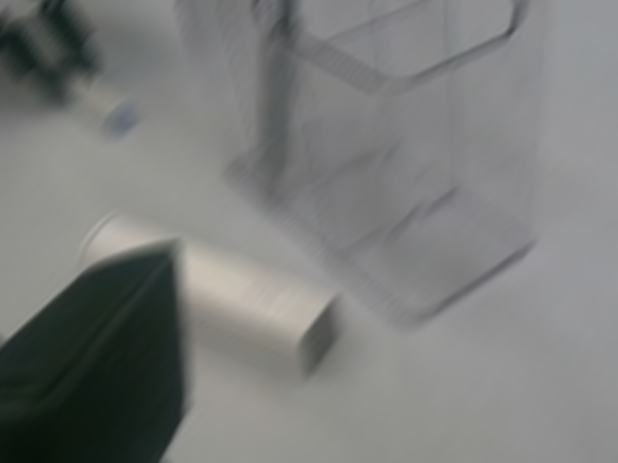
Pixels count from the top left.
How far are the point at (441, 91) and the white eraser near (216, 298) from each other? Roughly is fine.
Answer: Approximately 0.09m.
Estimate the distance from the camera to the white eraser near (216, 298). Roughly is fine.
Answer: It's 0.22m away.
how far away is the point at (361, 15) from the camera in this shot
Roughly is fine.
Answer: About 0.26m.
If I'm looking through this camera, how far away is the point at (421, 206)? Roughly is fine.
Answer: Approximately 0.20m.
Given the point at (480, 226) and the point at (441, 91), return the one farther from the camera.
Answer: the point at (480, 226)
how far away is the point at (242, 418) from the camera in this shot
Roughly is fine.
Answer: It's 0.21m away.
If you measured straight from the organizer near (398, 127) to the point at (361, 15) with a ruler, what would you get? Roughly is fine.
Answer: Somewhere around 0.10m.
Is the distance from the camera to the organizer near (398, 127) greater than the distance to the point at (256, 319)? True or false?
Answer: False.
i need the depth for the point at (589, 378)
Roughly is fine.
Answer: 0.20m.
